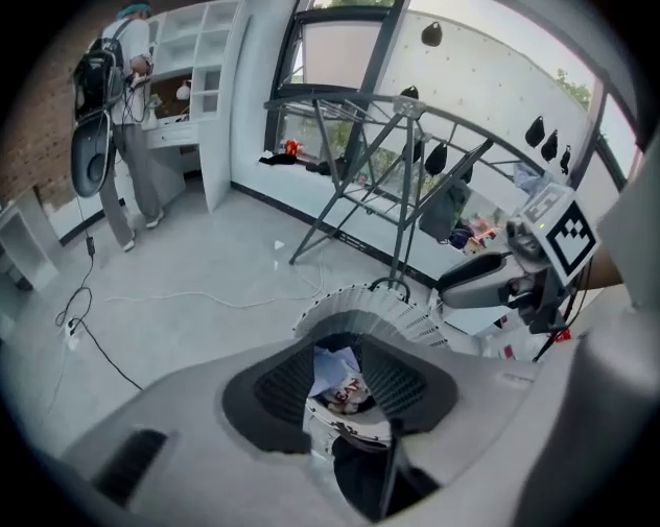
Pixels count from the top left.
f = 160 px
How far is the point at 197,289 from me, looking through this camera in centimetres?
69.1
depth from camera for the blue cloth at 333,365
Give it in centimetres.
52.5
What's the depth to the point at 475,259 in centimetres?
18.1
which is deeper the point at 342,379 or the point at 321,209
point at 321,209
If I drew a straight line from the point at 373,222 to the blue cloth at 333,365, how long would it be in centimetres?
90.6
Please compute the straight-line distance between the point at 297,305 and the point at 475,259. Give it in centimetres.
75.5
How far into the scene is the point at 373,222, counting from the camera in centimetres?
106.7
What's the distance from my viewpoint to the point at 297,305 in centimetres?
79.4
